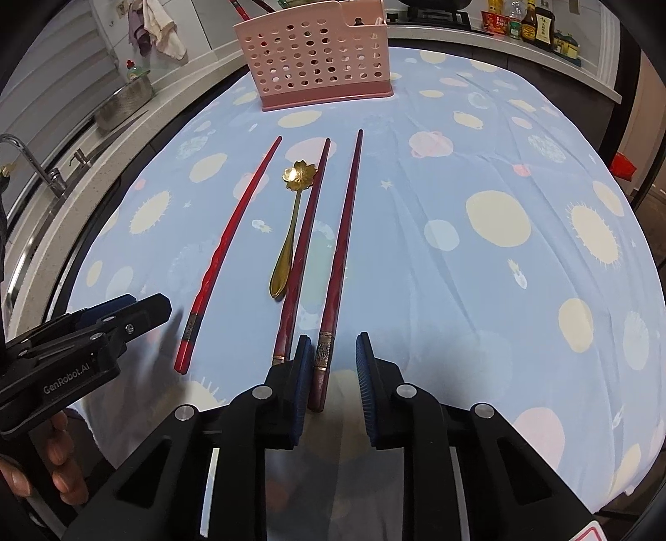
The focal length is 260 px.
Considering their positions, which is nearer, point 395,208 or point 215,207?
point 395,208

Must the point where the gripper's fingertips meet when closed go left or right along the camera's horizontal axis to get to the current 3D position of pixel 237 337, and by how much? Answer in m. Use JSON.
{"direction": "left", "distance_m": 0.057}

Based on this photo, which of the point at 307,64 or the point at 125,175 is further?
the point at 125,175

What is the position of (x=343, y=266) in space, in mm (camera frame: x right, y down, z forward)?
(5, -8, 151)

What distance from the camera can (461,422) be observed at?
0.065 meters

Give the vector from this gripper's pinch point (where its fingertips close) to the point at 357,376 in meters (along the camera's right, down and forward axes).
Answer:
(0.010, 0.010, -0.010)

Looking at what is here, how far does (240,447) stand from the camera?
5.3 cm

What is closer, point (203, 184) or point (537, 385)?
point (537, 385)

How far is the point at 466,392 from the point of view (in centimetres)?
10.5

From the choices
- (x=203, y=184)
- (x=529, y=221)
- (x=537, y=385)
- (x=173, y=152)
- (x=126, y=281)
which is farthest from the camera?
(x=173, y=152)

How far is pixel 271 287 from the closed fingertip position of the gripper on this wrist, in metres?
0.054

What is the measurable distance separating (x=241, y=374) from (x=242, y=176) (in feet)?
0.583

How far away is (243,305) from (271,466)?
0.310 feet

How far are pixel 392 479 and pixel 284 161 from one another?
249 millimetres

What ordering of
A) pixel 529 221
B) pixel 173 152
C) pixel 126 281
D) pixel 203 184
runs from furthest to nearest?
pixel 173 152 > pixel 203 184 > pixel 126 281 > pixel 529 221

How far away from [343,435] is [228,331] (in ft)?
0.289

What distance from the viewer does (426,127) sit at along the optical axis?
21.5 cm

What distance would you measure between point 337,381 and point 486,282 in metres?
0.099

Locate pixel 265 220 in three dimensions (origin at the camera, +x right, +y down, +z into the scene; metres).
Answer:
(-0.051, -0.044, 0.182)

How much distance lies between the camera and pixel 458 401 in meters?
0.104

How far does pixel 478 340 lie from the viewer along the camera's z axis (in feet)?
0.381

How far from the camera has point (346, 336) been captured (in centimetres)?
13.0

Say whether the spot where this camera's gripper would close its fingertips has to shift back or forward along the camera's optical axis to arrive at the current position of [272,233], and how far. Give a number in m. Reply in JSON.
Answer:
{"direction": "forward", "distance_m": 0.045}

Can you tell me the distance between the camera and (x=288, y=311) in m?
0.141

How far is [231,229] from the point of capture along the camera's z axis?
0.184m

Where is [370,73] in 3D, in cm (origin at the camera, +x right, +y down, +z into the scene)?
(4.4, -25.9, 24.5)

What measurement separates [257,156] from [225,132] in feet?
0.371
